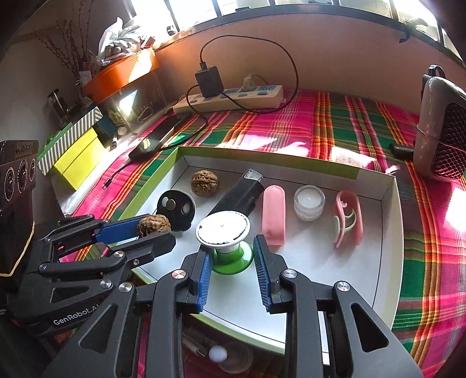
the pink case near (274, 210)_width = 1.8 centimetres
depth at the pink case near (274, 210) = 13.4 centimetres
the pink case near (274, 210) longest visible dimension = 4.8 centimetres
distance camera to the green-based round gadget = 10.5 centimetres
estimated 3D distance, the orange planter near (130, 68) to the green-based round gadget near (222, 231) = 49.4 centimetres
